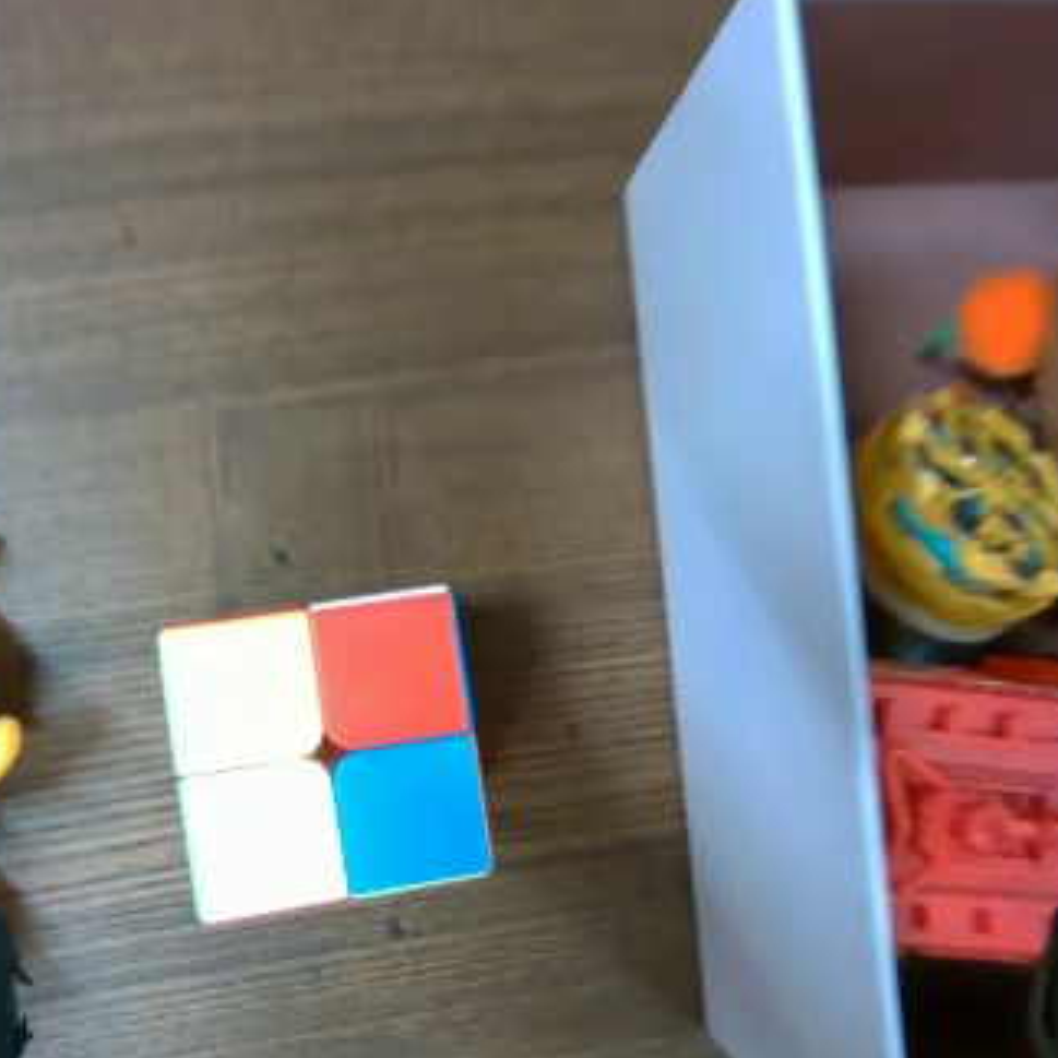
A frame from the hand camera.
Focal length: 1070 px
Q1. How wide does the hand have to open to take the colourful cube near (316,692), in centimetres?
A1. 4.9cm.

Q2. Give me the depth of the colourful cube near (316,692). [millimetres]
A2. 180mm.

